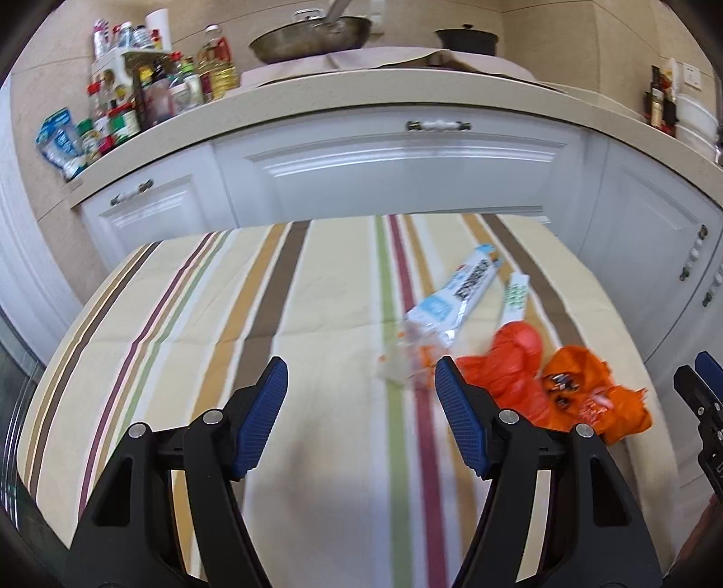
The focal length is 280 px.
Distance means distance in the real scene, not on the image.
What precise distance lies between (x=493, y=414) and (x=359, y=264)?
25.2cm

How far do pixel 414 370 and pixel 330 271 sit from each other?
0.17m

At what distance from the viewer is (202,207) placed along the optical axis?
44.7 centimetres

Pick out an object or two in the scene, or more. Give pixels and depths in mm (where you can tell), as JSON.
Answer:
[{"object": "beige countertop", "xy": [362, 95], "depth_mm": 356}, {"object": "white-blue snack packet", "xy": [461, 290], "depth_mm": 236}, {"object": "thin white-green packet", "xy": [515, 294], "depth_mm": 240}, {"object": "clear crumpled wrapper", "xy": [407, 358]}, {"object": "striped tablecloth", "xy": [316, 317], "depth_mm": 256}]

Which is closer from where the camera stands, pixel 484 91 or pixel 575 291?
pixel 575 291

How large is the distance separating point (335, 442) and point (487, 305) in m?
0.18

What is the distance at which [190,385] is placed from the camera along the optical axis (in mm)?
204

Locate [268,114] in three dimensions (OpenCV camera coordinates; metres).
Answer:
(-0.148, -0.279, 0.356)

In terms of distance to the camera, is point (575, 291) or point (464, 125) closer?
point (575, 291)

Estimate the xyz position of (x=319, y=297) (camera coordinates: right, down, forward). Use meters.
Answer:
(-0.043, 0.005, 0.277)

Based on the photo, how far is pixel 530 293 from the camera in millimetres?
250

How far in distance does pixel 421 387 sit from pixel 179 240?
47.3 cm

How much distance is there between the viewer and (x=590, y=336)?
199mm

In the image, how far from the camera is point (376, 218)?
15.50 inches

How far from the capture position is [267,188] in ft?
1.51

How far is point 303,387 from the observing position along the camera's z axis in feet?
0.66

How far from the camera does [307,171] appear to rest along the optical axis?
449 millimetres

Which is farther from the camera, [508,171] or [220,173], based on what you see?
[508,171]
